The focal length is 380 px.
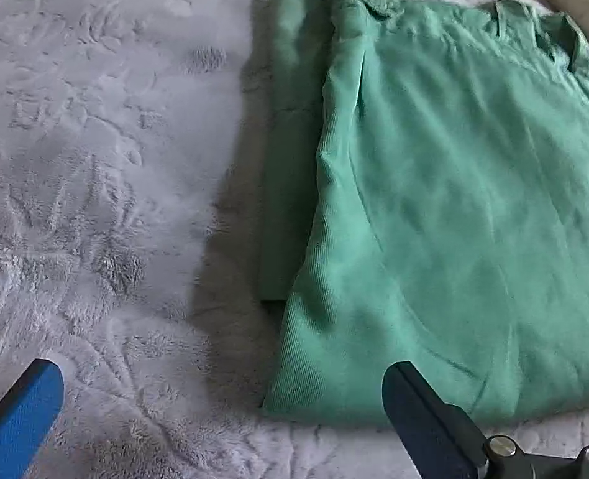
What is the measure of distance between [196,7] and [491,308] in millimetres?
263

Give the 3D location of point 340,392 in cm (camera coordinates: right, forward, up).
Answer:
(2.0, 14.3, -6.0)

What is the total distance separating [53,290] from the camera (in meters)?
0.147

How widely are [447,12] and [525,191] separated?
6.79 inches

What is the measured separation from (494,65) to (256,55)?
187 mm

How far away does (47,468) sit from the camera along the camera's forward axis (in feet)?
0.375

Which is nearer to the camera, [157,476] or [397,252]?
[157,476]

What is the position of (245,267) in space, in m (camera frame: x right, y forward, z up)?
(-0.023, 0.174, -0.013)

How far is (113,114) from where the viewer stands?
0.611 ft

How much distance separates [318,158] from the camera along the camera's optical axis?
17.5 cm

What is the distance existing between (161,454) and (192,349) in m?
0.048

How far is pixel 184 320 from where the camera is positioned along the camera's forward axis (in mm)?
159

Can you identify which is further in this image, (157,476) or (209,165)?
(209,165)

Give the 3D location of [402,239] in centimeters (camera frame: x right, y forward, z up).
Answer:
(5.3, 18.1, 0.0)

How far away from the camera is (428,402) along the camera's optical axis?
91 mm

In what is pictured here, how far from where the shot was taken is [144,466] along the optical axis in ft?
0.422

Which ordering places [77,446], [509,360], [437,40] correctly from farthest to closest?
[437,40] > [509,360] > [77,446]

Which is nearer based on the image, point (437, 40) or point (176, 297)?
point (176, 297)

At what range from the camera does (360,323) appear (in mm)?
157

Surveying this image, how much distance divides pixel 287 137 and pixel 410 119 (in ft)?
0.253

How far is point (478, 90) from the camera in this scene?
0.778 ft

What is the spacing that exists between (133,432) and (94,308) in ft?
0.189

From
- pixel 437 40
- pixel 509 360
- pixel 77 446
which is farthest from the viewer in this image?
pixel 437 40
